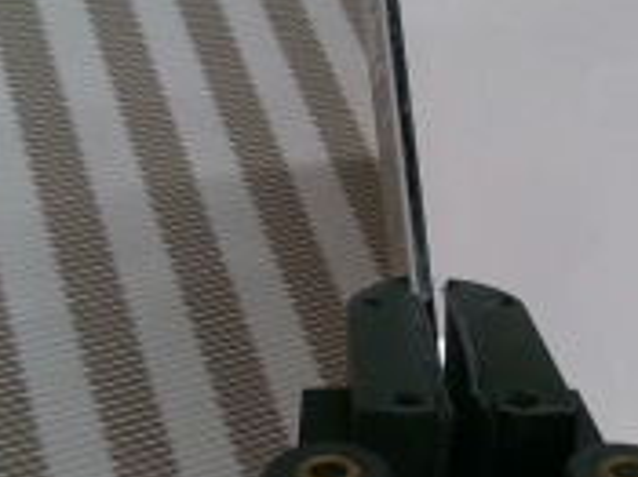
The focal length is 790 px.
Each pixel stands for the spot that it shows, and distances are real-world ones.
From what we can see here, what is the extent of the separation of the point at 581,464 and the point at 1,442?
0.377 ft

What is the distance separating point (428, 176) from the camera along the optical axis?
139mm

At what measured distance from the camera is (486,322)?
0.093 meters

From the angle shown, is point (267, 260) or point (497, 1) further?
point (267, 260)

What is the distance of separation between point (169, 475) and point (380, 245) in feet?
0.239

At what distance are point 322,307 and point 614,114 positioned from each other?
0.243ft

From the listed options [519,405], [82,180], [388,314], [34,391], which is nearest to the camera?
[519,405]

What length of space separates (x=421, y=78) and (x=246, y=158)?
62 millimetres

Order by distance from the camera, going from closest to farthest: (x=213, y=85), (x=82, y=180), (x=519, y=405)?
(x=519, y=405) < (x=82, y=180) < (x=213, y=85)

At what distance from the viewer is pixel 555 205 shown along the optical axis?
0.496ft

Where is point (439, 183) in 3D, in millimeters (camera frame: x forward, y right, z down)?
(140, 21, -9)

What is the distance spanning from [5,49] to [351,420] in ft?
0.494

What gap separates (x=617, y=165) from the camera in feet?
0.523

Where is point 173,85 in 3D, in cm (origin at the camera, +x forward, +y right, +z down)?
(19.8, -3.5, -3.7)

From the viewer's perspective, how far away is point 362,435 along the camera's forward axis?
7.5 cm

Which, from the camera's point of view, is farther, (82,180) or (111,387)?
(82,180)

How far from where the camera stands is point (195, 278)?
0.567 feet

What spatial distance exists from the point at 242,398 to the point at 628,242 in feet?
0.278

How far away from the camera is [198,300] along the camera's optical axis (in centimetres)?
17.0

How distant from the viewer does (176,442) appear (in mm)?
154

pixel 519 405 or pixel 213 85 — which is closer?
pixel 519 405

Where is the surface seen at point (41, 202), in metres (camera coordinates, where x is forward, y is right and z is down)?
(0.174, -0.059, -0.007)

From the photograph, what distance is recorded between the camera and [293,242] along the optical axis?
183 millimetres
